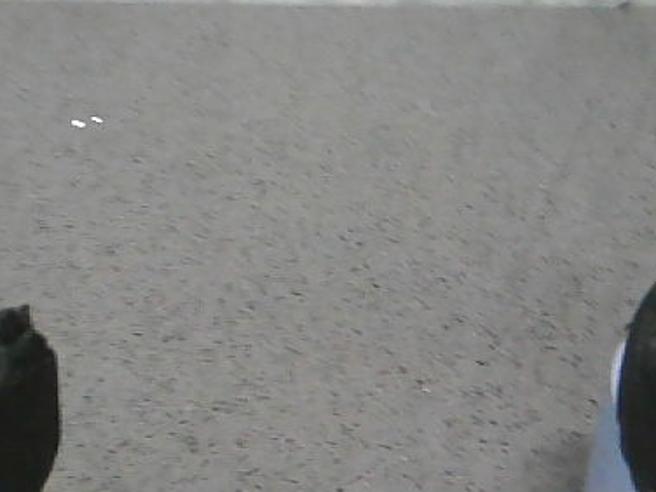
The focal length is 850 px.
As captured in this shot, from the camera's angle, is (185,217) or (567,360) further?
(185,217)

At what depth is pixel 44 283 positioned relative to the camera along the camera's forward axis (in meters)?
0.445

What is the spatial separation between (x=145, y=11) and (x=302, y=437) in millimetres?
422

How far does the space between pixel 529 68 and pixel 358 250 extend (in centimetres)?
24.3

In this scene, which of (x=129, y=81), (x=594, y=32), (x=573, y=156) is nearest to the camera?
(x=573, y=156)

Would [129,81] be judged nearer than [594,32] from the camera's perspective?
Yes

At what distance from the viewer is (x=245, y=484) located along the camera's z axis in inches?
14.19

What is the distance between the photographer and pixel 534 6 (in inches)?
27.56

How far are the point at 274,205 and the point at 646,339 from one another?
1.322 ft

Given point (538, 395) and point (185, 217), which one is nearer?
point (538, 395)

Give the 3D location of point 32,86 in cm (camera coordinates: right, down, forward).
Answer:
(-20.1, -10.9, 58.8)

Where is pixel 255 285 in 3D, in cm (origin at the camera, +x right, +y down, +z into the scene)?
(-3.7, 2.0, 44.6)

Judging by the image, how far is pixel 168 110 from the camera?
0.567 metres

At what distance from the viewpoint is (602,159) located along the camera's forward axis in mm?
535

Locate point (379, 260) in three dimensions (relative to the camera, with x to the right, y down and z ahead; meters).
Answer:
(0.028, 0.008, 0.462)

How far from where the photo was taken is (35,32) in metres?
0.646

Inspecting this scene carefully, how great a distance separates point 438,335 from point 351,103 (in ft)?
0.704

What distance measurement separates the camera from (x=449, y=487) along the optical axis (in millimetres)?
360

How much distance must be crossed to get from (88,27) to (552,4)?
0.377 meters

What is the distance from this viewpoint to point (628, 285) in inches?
17.65

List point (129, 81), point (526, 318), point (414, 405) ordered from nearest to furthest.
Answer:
1. point (414, 405)
2. point (526, 318)
3. point (129, 81)

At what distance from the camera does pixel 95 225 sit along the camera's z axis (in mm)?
479

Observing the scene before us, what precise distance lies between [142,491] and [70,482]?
0.098 ft
